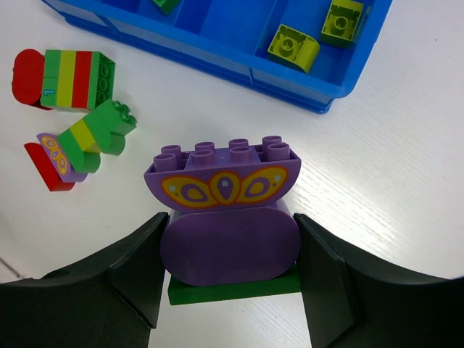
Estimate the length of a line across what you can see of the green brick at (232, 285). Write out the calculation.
Real size ≈ 6.0 cm
Opposite edges: (168, 291), (299, 279)
Size in the image = √((299 − 168)² + (291 − 279)²) = 132 px
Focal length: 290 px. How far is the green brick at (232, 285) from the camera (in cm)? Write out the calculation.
Distance from the camera = focal length × real size ÷ size in the image = 290 × 6.0 ÷ 132 = 13.2 cm
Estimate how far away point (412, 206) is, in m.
0.298
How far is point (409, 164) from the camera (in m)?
0.298
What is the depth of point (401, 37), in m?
0.300
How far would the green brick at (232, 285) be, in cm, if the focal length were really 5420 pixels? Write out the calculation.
Distance from the camera = focal length × real size ÷ size in the image = 5420 × 6.0 ÷ 132 = 246.4 cm
